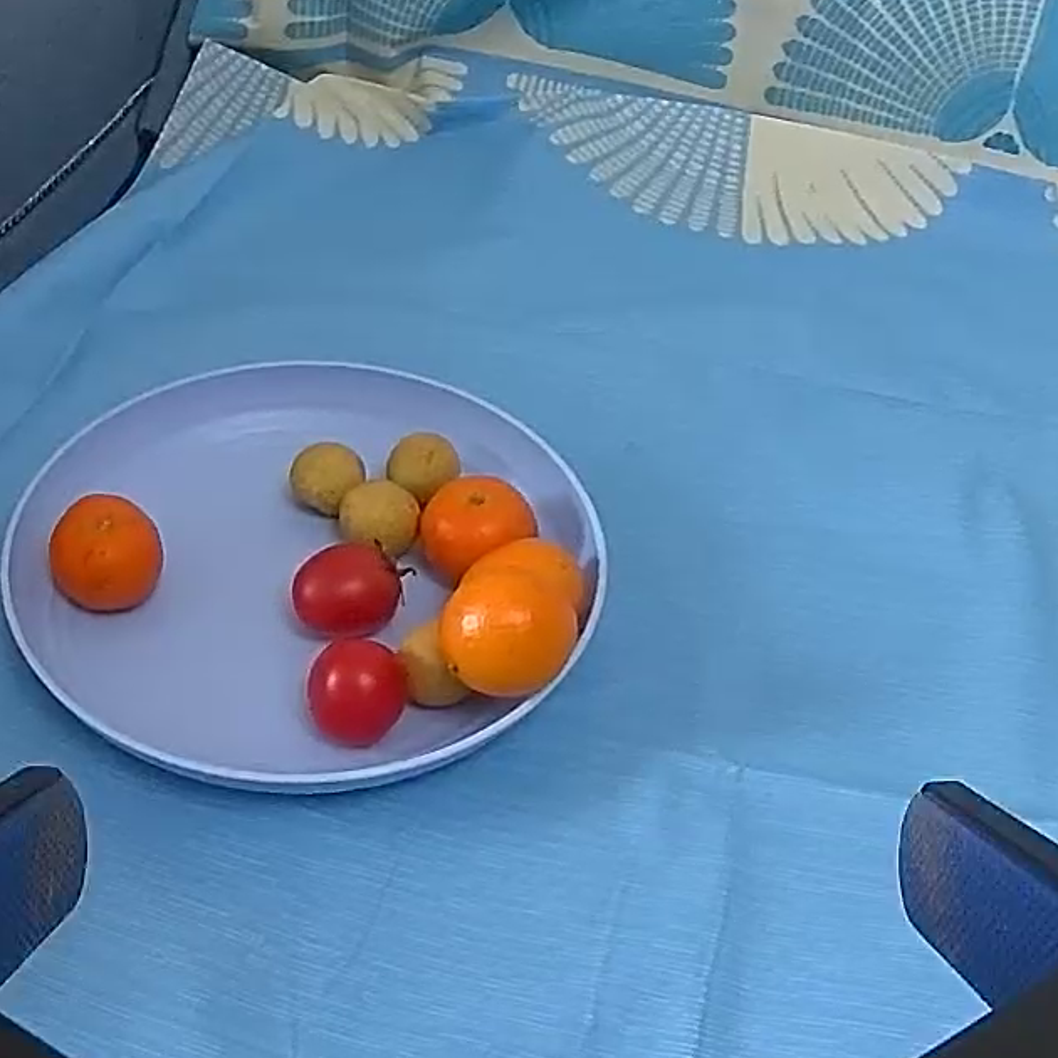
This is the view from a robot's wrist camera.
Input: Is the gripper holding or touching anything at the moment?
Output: No, its jaws are open and nothing is between them.
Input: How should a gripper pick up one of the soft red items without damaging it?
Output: Grip gently around its sides, without squeezing
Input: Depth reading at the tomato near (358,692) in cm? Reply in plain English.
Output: Seen from the camera, the tomato near (358,692) lies at a depth of 35.4 centimetres.
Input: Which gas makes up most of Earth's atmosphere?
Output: Nitrogen
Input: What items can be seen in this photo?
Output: Plate, orange citrus fruits, red tomatoes, small tan round fruits, blue patterned cloth
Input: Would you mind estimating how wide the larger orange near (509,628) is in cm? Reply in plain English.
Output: The breadth of the larger orange near (509,628) is about 3.7 centimetres.
